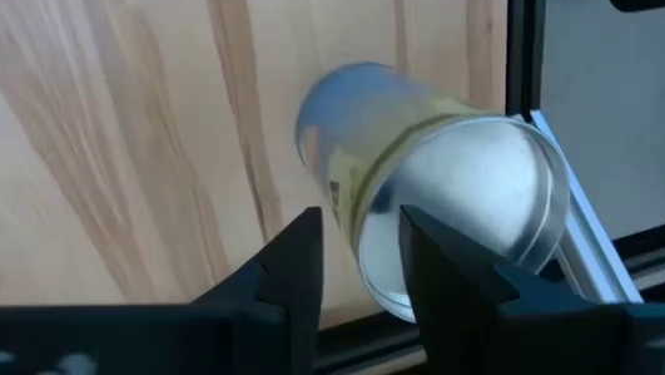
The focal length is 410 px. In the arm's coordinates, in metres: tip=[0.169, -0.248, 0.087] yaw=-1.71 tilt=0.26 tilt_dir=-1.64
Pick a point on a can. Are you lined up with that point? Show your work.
Can: at (398, 147)
Going straight down, the gripper lands at: (354, 215)
Offset right in the picture ≈ 0.012 m
Offset up in the picture ≈ 0.019 m
Picture right, in the arm's axes = (cos(yaw), sin(yaw)) = (cos(-1.71), sin(-1.71)) = (-0.139, -0.990)
Picture up, in the arm's axes = (-sin(yaw), cos(yaw)) = (0.990, -0.139)
Move = offset right × picture right + offset up × picture up = 0.012 × (-0.139, -0.990) + 0.019 × (0.990, -0.139) = (0.017, -0.015) m
Target = tip + move = (0.169, -0.248) + (0.017, -0.015) = (0.186, -0.263) m
Length of the move = √(0.017² + (-0.015)²) = 0.023 m
Lined up (within 0.02 m)? 0.023 ≥ 0.02, so no
